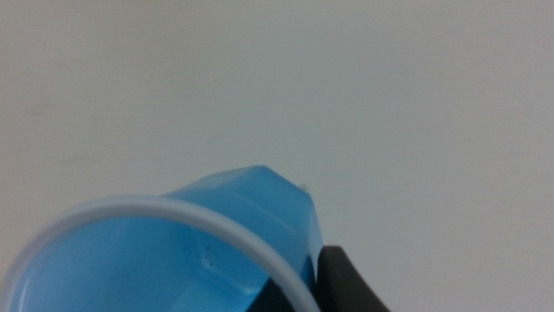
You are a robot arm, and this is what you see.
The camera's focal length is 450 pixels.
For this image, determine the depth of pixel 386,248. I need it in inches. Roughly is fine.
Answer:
10 inches
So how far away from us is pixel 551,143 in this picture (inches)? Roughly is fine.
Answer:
9 inches
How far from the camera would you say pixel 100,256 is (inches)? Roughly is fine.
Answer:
6 inches
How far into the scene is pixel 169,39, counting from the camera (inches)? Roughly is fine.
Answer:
10 inches
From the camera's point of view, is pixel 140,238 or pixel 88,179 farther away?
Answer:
pixel 88,179
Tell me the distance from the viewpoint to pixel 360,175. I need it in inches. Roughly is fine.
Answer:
10 inches
